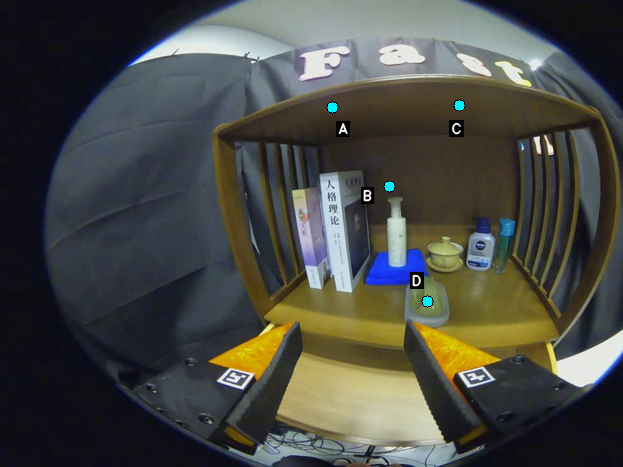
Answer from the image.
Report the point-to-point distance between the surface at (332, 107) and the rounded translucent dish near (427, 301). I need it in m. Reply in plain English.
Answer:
A string stretched from the surface at (332, 107) to the rounded translucent dish near (427, 301) would measure 0.358 m.
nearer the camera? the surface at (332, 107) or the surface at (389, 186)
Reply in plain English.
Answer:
Out of the surface at (332, 107) and the surface at (389, 186), closest to the camera is the surface at (332, 107).
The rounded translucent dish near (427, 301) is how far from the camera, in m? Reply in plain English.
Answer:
The range from the camera to the rounded translucent dish near (427, 301) is 0.270 m.
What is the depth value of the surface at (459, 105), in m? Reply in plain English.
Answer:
The surface at (459, 105) has a depth from the camera of 0.196 m.
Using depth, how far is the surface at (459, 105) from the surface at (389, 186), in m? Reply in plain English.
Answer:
Between the surface at (459, 105) and the surface at (389, 186), the distance is 0.325 m.
